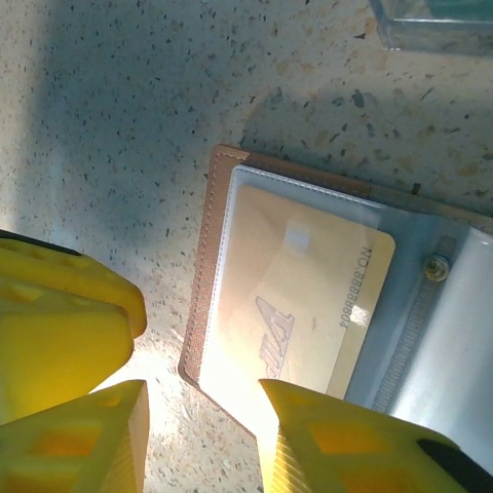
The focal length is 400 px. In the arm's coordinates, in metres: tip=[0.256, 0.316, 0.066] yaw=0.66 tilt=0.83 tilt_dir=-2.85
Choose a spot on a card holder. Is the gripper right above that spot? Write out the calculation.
Card holder: at (209, 276)
Where the gripper would land: (307, 342)
Error right in the picture ≈ -0.044 m
Error up in the picture ≈ 0.014 m
Picture right, in the arm's axes = (cos(yaw), sin(yaw)) = (cos(0.66), sin(0.66)) = (0.790, 0.613)
Picture up, in the arm's axes = (-sin(yaw), cos(yaw)) = (-0.613, 0.790)
Move = error right * picture right + error up * picture up = -0.044 * (0.790, 0.613) + 0.014 * (-0.613, 0.790) = (-0.043, -0.016) m
Target = tip + move = (0.256, 0.316) + (-0.043, -0.016) = (0.213, 0.300) m
Length of the move = sqrt((-0.043)^2 + (-0.016)^2) = 0.046 m
Lined up (within 0.02 m)? 0.046 >= 0.02, so no
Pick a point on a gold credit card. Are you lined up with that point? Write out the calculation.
Gold credit card: at (298, 298)
Where the gripper would land: (307, 342)
Error right in the picture ≈ -0.003 m
Error up in the picture ≈ 0.014 m
Picture right, in the arm's axes = (cos(yaw), sin(yaw)) = (cos(0.66), sin(0.66)) = (0.790, 0.613)
Picture up, in the arm's axes = (-sin(yaw), cos(yaw)) = (-0.613, 0.790)
Move = error right * picture right + error up * picture up = -0.003 * (0.790, 0.613) + 0.014 * (-0.613, 0.790) = (-0.011, 0.009) m
Target = tip + move = (0.256, 0.316) + (-0.011, 0.009) = (0.245, 0.325) m
Length of the move = sqrt((-0.011)^2 + 0.009^2) = 0.014 m
Lined up (within 0.02 m)? 0.014 < 0.02, so yes
